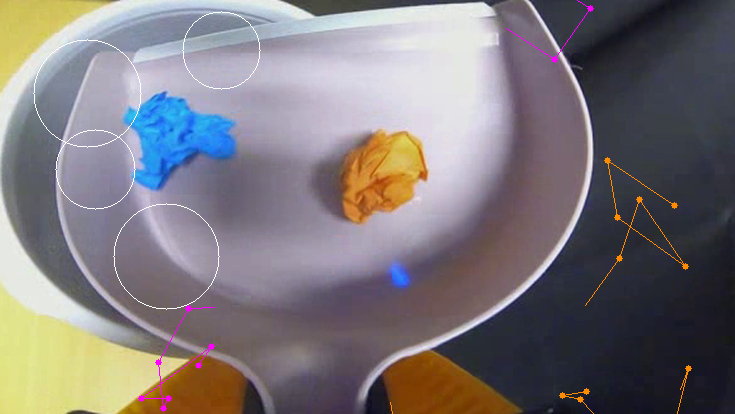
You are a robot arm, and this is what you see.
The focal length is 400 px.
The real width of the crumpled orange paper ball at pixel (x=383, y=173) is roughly 4 cm.
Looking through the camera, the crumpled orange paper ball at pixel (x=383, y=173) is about 15 cm away.
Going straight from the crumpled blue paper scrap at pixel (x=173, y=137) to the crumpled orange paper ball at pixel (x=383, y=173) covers 9 cm.
